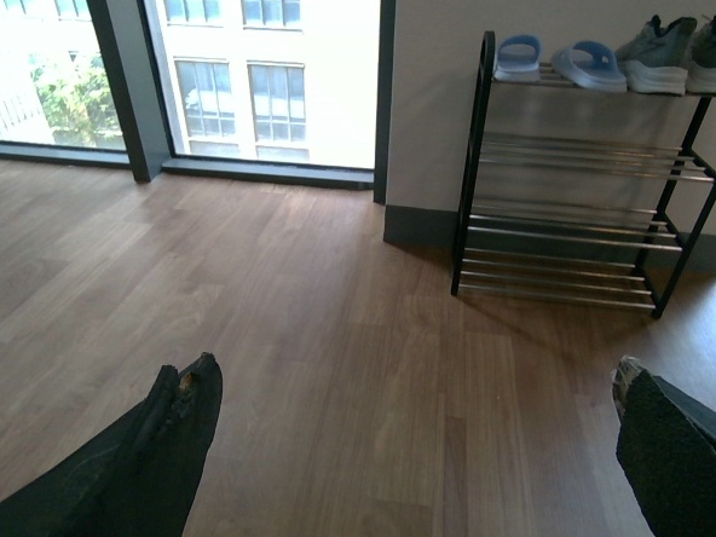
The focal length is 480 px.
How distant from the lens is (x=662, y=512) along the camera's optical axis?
83 mm

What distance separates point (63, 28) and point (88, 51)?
0.101 metres

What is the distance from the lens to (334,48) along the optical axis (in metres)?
1.588

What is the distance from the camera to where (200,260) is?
1.247 m

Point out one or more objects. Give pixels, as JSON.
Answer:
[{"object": "whole shoe rack", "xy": [575, 203]}]

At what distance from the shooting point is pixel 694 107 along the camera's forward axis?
103.7 centimetres

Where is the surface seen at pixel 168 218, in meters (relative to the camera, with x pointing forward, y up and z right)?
(1.447, 0.149, -0.563)

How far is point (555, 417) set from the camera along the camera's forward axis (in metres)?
0.831

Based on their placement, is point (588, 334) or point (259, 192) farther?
point (259, 192)

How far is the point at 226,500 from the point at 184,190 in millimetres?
1147

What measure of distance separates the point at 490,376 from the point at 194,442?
2.904 feet

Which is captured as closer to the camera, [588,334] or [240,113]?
[588,334]

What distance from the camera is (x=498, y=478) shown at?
74.0cm

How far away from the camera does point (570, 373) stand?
0.912 m

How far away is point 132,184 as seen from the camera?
1654 millimetres

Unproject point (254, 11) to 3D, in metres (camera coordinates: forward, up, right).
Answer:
(1.563, 0.833, -0.335)

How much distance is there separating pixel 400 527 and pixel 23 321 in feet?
2.958

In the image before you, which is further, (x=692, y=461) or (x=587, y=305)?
(x=587, y=305)
